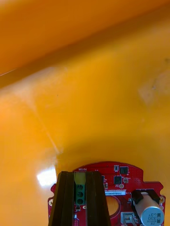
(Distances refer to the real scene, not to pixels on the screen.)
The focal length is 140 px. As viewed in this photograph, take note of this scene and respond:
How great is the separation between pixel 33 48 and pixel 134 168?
126 millimetres

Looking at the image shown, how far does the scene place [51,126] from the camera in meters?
0.113

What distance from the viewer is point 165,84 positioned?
0.106 m

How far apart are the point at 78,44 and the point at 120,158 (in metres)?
0.099

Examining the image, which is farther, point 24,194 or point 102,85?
point 24,194

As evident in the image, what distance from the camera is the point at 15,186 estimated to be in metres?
0.131

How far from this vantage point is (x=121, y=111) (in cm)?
11.2

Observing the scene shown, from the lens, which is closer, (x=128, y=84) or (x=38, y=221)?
(x=128, y=84)

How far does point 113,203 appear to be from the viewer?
0.403ft

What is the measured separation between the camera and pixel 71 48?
0.096 meters

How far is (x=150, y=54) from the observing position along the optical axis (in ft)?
0.323

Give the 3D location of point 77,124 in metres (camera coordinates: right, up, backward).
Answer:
(-0.006, -0.009, -0.113)

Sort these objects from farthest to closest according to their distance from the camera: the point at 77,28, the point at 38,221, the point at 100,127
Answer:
1. the point at 38,221
2. the point at 100,127
3. the point at 77,28

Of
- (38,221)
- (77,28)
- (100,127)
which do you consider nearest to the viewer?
(77,28)

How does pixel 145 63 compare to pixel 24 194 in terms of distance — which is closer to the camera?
pixel 145 63

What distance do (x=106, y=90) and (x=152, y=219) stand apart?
10.2 cm

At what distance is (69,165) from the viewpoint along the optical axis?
126 mm

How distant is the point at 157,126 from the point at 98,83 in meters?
0.062

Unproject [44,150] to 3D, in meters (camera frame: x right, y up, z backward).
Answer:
(-0.035, -0.032, -0.120)

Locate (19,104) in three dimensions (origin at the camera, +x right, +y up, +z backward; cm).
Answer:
(-5.0, 0.6, -10.6)

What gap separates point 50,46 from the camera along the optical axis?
0.095 metres

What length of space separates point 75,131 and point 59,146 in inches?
0.74

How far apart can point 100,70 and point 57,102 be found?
0.130 ft
